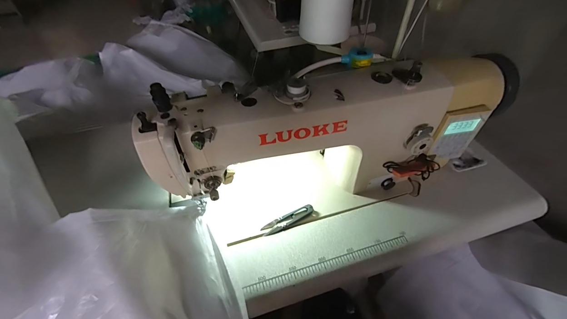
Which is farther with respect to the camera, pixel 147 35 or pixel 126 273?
pixel 147 35

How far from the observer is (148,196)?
0.504m

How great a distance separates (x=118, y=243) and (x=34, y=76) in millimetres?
1446

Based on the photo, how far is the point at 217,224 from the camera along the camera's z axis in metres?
0.459

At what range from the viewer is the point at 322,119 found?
345 mm

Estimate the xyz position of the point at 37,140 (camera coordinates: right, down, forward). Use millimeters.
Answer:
(-600, -47, 616)

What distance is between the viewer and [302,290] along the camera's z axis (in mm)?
396

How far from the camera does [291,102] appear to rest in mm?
339

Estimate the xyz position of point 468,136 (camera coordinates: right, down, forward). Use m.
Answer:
(0.325, -0.040, 0.444)

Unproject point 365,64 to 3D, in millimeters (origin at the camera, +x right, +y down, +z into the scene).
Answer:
(136, -156, 416)

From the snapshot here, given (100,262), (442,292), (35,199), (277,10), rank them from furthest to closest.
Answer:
(277,10)
(442,292)
(35,199)
(100,262)

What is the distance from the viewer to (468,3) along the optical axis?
2.701 feet

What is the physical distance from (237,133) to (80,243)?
0.275m

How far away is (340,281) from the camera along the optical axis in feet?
1.328

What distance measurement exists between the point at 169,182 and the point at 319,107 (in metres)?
0.251

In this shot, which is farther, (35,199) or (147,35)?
(147,35)

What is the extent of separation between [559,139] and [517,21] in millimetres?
419

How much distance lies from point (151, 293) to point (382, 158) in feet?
1.381

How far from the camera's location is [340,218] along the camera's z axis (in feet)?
1.529

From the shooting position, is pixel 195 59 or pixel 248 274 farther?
pixel 195 59

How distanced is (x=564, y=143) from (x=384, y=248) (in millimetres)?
855

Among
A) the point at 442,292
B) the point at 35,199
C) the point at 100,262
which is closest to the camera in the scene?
the point at 100,262

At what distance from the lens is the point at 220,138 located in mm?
325
